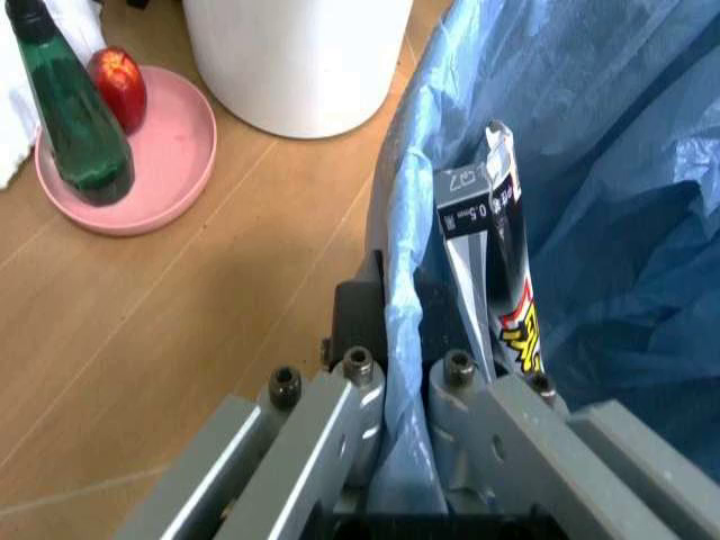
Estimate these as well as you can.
1. Determine whether the green bottle seen at <73, 118> or the pink dish seen at <140, 165> is closer to the camera.
The green bottle.
2. how much further back is the spot at <235, 169> compared to the spot at <609, 84>
[centimeters]
35 cm.
3. Straight-line distance, the pink dish seen at <140, 165> to the green bottle seen at <73, 118>, in centimeters?
10 cm.
4. What's the range from the camera to the spot at <628, 367>, in centimeters?
22 cm.
